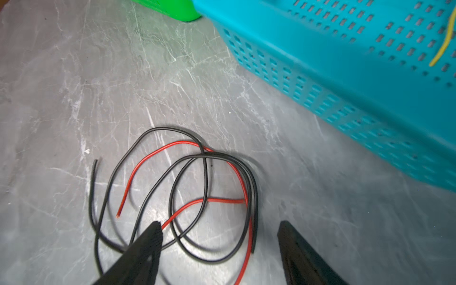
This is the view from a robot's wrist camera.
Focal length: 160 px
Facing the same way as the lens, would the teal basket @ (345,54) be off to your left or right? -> right
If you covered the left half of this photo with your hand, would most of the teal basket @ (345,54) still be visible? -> yes
